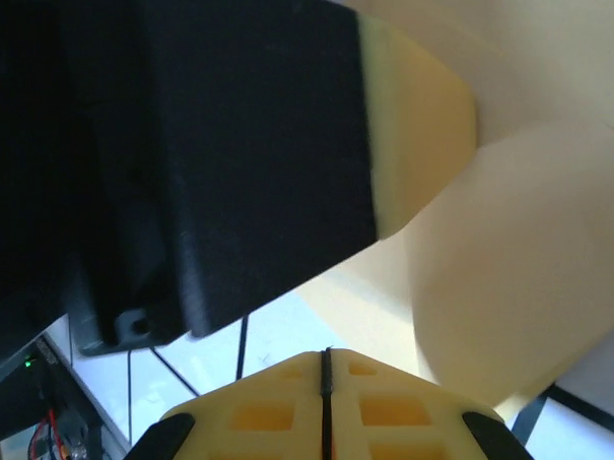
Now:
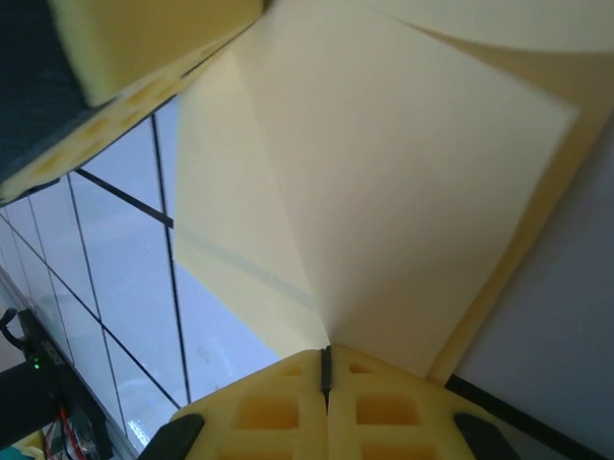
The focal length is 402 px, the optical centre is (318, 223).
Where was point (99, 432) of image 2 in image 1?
[94, 437]
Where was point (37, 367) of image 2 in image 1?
[27, 365]
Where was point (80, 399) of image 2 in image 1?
[76, 402]
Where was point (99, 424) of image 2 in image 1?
[95, 429]
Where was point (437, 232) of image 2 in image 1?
[586, 272]
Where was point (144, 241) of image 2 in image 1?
hidden
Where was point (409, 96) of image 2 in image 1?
[580, 159]
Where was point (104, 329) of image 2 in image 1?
hidden
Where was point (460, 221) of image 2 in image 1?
[612, 266]
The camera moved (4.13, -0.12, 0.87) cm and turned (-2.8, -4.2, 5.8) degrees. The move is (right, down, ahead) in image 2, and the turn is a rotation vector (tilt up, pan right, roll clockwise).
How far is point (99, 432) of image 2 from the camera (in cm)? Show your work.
In image 1: (94, 437)
Lens distortion: small
With the camera's turn undone = (94, 437) rotated by (2.8, 4.2, -5.8) degrees = (156, 424)
Shift in x = 156 - 99 = 57 px
Pixels from centre = 156 - 318 = -162 px
Depth = (focal length · move right - pixels from centre · move ahead) / shift = (402 · 4.13 - (-162) · 0.87) / 57 = (1660.26 - (-140.94)) / 57 = 1801.2 / 57 = 31.6 cm
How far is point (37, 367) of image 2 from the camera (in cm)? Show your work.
In image 1: (27, 365)
Lens distortion: small
With the camera's turn undone = (27, 365) rotated by (2.8, 4.2, -5.8) degrees = (88, 363)
Shift in x = 88 - 37 = 51 px
Pixels from centre = 88 - 318 = -230 px
Depth = (focal length · move right - pixels from centre · move ahead) / shift = (402 · 4.13 - (-230) · 0.87) / 51 = (1660.26 - (-200.1)) / 51 = 1860.36 / 51 = 36.5 cm
